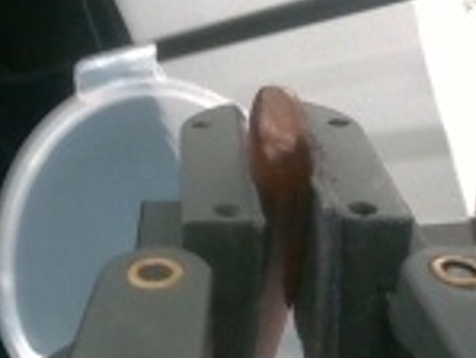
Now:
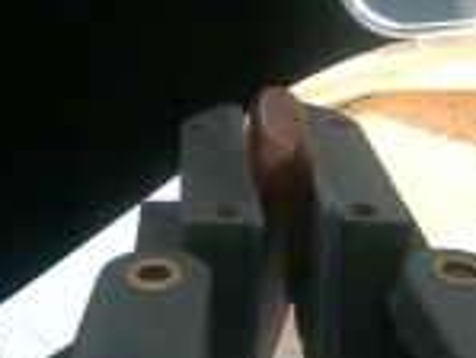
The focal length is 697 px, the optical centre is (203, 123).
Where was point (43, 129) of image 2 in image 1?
out of view
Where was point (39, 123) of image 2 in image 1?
out of view
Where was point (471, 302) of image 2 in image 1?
on the gripper
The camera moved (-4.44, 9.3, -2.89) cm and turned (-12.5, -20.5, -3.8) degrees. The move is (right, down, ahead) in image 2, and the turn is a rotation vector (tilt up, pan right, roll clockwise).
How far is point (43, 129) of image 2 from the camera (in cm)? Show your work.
Same point in image 1: out of view, so can't triangulate
Depth by eye ≈ 129.0 cm
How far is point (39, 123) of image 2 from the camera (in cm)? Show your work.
Same point in image 1: out of view, so can't triangulate
Depth by eye ≈ 128.3 cm
